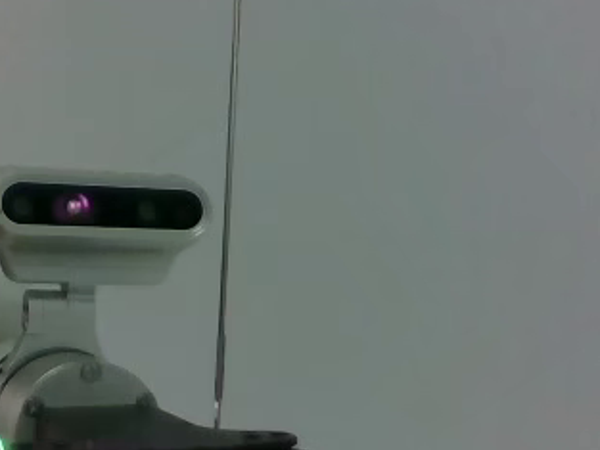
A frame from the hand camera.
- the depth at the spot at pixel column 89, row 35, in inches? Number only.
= 28
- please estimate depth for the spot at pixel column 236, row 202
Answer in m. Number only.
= 0.72
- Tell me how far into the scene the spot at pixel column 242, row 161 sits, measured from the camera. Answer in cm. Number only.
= 72
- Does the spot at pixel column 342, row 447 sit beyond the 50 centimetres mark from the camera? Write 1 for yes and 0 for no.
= 1
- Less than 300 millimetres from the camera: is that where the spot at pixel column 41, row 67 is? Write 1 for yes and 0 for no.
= 0
